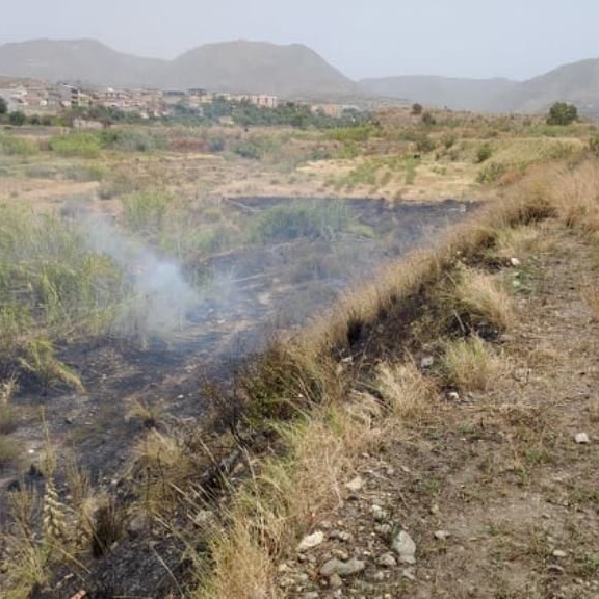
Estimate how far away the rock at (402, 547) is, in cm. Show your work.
Edge pixels: (403, 529), (403, 564)
Real span ≈ 16.6 cm
Span in pixels = 564 − 529 = 35 px
Focal length ≈ 640 px
Depth = focal length × real span ÷ span in pixels = 640 × 16.6 ÷ 35 = 303.5 cm
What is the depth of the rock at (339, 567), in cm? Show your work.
Edge pixels: (320, 568), (365, 566)
Real span ≈ 21.4 cm
Span in pixels = √((365 − 320)² + (568 − 566)²) = 45 px
Depth = focal length × real span ÷ span in pixels = 640 × 21.4 ÷ 45 = 304.4 cm
